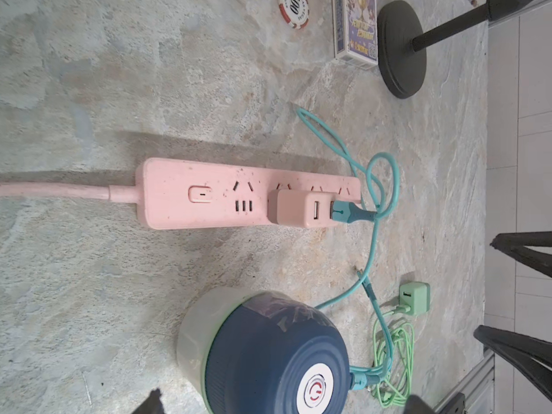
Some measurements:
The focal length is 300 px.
Q1. Whether the pink power strip @ (194, 194) is to the gripper's right. Return a boolean.
A1. False

Q2. From where this photo was taken, how far away is the pink power strip @ (194, 194), in centimetres?
A2. Roughly 20.6 centimetres from the viewpoint.

